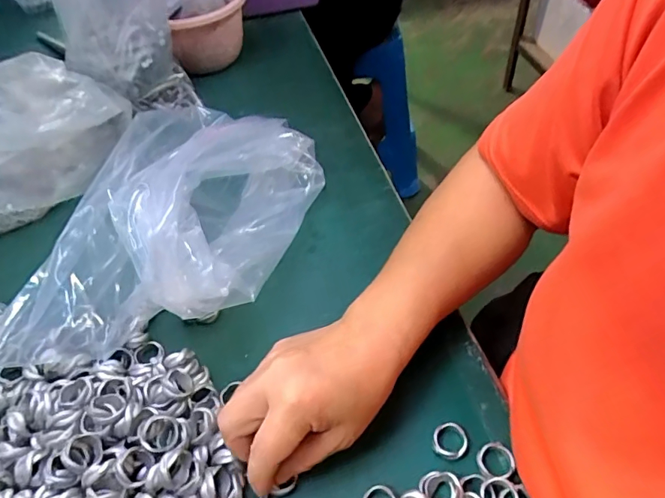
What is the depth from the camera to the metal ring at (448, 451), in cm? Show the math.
Opposite edges: (450, 421), (450, 460)
Real size across the line of sight ≈ 2.6 cm
Size in pixels = 460 − 421 = 39 px
Focal length ≈ 470 px
Depth = focal length × real size / size in pixels = 470 × 2.6 / 39 = 31.3 cm
